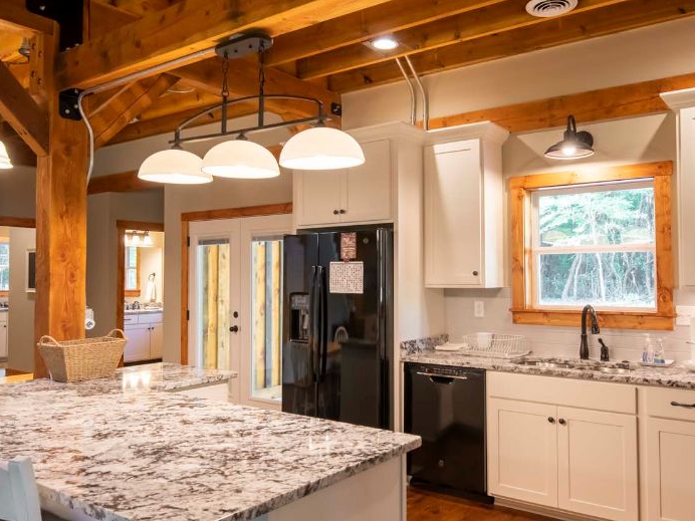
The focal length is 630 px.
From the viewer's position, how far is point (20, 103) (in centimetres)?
317

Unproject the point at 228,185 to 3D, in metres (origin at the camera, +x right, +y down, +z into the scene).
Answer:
(-1.11, -0.71, 5.95)

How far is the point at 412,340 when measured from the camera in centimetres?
398

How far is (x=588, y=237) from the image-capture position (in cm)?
388

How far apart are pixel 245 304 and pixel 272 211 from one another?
918mm

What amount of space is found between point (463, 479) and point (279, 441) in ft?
7.14

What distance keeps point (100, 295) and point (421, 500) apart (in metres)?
5.44

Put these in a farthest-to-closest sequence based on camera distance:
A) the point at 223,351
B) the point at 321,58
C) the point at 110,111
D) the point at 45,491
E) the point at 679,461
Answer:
the point at 223,351, the point at 321,58, the point at 110,111, the point at 679,461, the point at 45,491

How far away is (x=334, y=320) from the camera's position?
404 centimetres

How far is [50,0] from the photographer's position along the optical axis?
10.7 ft

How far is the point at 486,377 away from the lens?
358cm

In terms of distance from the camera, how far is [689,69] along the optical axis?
344 cm

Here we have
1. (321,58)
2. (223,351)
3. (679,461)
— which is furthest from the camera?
(223,351)

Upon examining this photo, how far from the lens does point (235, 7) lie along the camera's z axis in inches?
102

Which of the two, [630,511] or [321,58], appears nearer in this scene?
[630,511]

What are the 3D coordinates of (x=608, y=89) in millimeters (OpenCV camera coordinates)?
(1564, -1023, 3700)

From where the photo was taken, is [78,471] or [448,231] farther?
[448,231]

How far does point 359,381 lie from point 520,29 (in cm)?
243

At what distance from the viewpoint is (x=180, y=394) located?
2657 millimetres

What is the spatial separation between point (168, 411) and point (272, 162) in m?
1.00

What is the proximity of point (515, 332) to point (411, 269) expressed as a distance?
80 cm

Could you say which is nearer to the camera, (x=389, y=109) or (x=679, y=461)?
(x=679, y=461)

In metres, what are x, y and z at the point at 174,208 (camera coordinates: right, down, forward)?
(-1.75, -0.53, 6.48)
